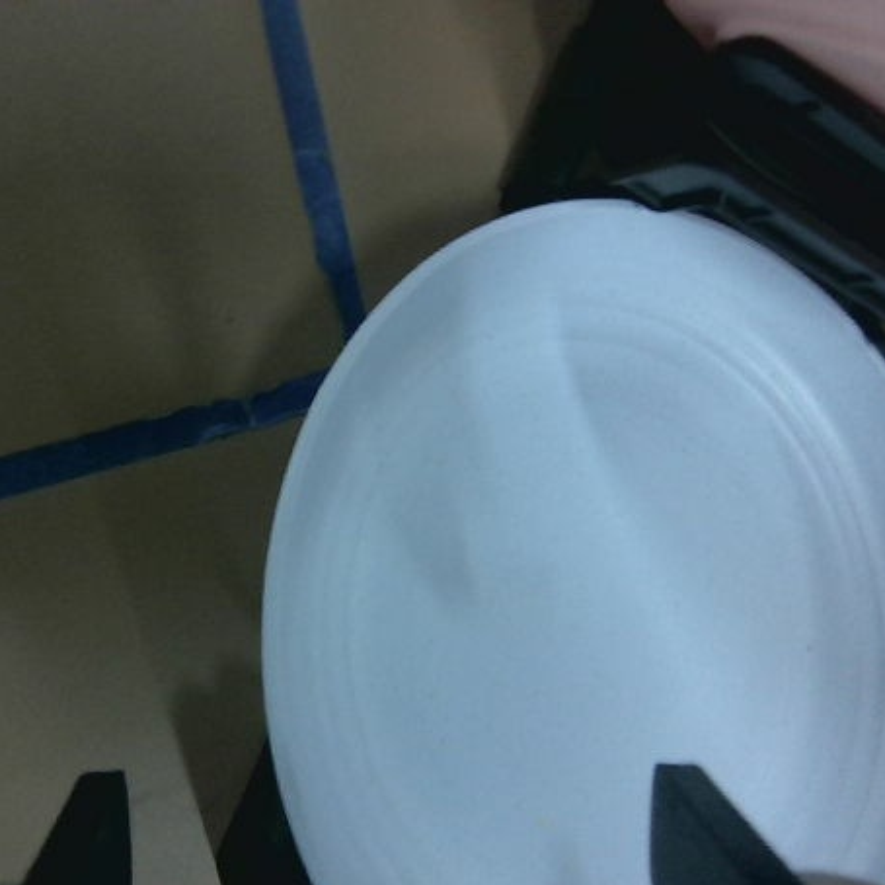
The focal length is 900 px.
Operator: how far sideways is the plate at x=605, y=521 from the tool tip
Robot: Maybe 6.2 centimeters to the right.
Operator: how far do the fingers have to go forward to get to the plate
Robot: 7.6 centimeters from the fingertips.
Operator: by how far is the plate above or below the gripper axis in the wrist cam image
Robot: Shift 3.6 centimeters up to line up.
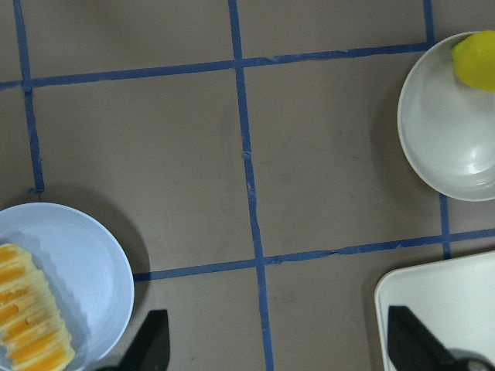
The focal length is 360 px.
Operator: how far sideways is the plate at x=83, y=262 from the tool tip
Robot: Maybe 20.9 centimeters to the left.
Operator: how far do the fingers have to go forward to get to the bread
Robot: 20.4 centimeters from the fingertips.
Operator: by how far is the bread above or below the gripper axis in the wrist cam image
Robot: Shift 12.5 centimeters down to line up.
